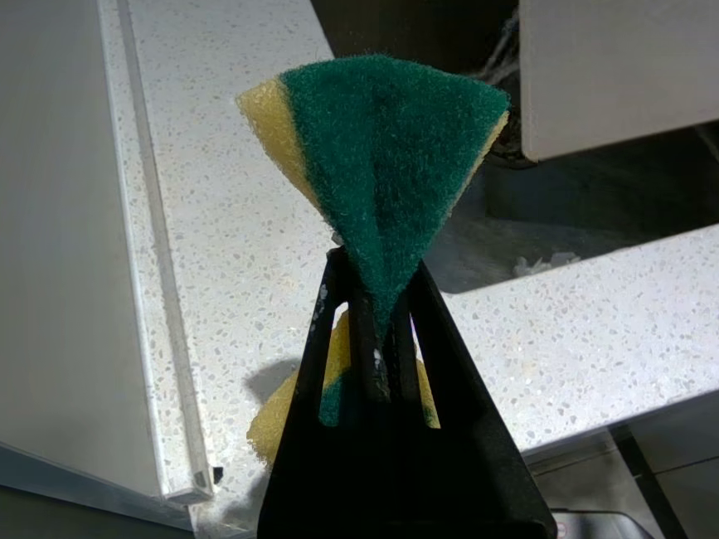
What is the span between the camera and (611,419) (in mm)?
304

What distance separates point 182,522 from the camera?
0.879 ft

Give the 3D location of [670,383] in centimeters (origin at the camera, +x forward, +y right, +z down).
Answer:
(31.6, 17.6, 6.5)

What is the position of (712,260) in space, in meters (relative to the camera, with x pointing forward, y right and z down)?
(0.358, 0.225, -0.005)

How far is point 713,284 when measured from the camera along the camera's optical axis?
35.0 centimetres

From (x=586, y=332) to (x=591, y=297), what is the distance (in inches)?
1.00

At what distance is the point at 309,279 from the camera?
1.120 feet

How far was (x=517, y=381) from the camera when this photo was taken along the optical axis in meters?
0.314

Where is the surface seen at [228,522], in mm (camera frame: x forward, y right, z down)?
(270, -68, 130)

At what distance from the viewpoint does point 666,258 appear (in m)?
0.358

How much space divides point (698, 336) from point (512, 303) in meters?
0.109

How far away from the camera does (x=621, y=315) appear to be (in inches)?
13.24

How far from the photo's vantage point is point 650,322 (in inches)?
13.19

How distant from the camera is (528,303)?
0.339 metres
